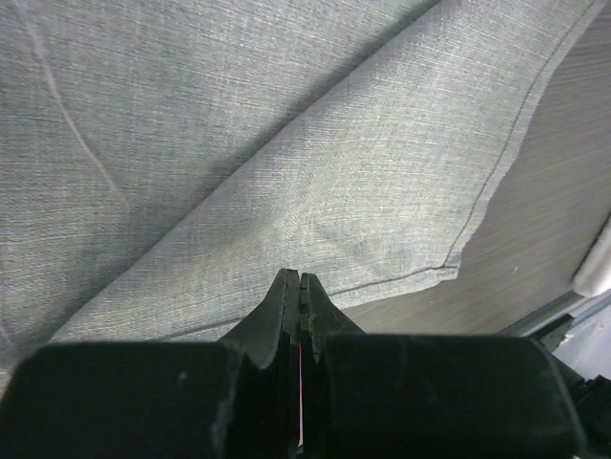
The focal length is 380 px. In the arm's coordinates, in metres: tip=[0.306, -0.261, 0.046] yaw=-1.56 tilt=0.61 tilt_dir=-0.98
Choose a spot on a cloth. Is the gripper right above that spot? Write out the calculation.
Cloth: at (198, 147)
Going straight down, the gripper lands at: (269, 245)
Gap right in the picture ~ -0.023 m
Gap up in the picture ~ 0.047 m
Picture right, in the arm's axes = (cos(yaw), sin(yaw)) = (cos(-1.56), sin(-1.56)) = (0.011, -1.000)
Picture up, in the arm's axes = (-sin(yaw), cos(yaw)) = (1.000, 0.011)
Move = gap right * picture right + gap up * picture up = -0.023 * (0.011, -1.000) + 0.047 * (1.000, 0.011) = (0.047, 0.024) m
Goal = tip + move = (0.306, -0.261) + (0.047, 0.024) = (0.353, -0.237) m
Length of the move = sqrt(0.047**2 + 0.024**2) = 0.053 m
Lined up (within 0.02 m)? 0.053 >= 0.02, so no
